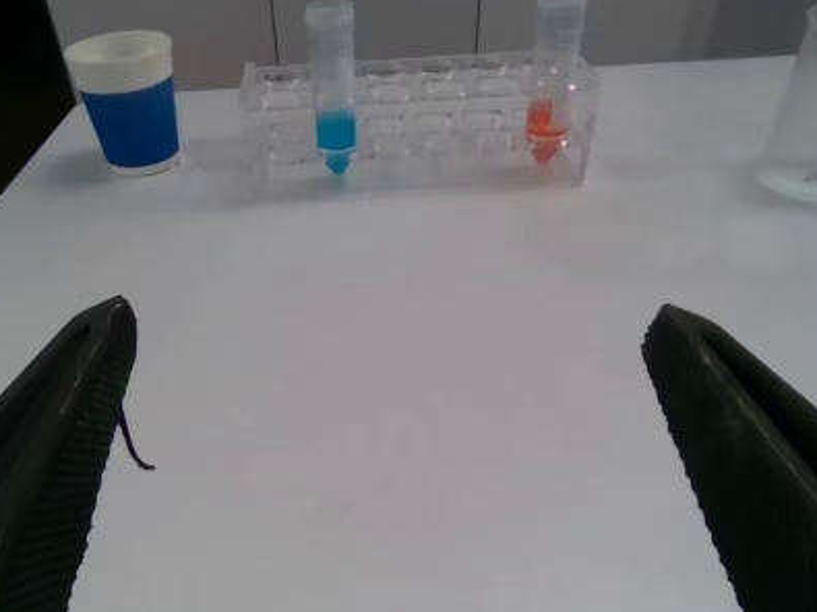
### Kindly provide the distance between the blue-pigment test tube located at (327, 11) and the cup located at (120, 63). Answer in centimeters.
14.9 centimeters

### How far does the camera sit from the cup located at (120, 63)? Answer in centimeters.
46.0 centimeters

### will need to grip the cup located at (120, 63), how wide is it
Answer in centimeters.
6.3 centimeters

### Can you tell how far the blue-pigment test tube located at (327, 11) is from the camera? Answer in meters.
0.418 meters

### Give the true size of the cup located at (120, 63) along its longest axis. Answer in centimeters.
10.6 centimeters

